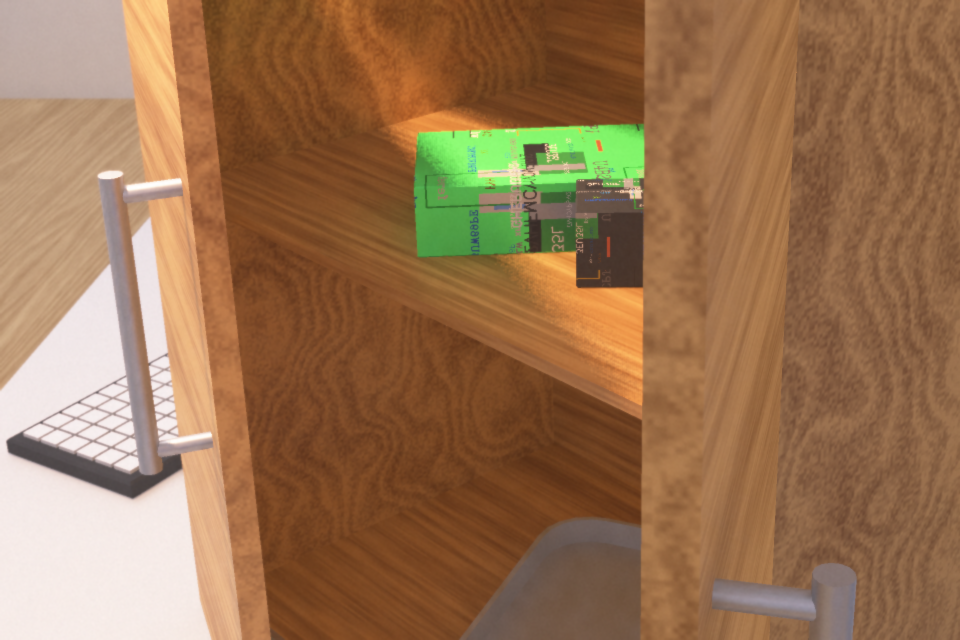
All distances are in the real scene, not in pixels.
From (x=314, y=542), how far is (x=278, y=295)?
0.590 ft

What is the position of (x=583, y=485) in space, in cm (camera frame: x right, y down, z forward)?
(7.2, 11.5, 111.9)

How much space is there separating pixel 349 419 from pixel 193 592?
5.83 inches

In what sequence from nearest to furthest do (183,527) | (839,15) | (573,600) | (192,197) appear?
(839,15) < (192,197) < (573,600) < (183,527)

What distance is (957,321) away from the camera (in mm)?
670

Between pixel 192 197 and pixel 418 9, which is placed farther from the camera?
pixel 418 9

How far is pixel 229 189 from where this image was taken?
2.929 ft

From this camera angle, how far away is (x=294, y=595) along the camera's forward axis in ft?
3.31

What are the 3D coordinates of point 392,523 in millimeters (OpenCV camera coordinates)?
(-59, 137, 1083)

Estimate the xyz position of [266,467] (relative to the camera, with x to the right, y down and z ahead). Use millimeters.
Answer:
(-134, 92, 1007)

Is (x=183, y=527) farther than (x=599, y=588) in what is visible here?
Yes

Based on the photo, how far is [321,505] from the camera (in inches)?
41.22

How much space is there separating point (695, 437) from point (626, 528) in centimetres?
67.8

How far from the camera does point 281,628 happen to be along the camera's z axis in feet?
3.21

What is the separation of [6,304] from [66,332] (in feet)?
6.32

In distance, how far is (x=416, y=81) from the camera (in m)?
0.99

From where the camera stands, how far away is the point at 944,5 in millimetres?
596

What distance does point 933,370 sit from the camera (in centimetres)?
67.0

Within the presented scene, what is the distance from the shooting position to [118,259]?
2.348 ft

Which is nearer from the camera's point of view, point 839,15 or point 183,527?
point 839,15

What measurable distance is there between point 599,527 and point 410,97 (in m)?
0.30

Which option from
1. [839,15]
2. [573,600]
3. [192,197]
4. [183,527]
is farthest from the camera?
[183,527]

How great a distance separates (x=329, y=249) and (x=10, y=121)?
3792mm
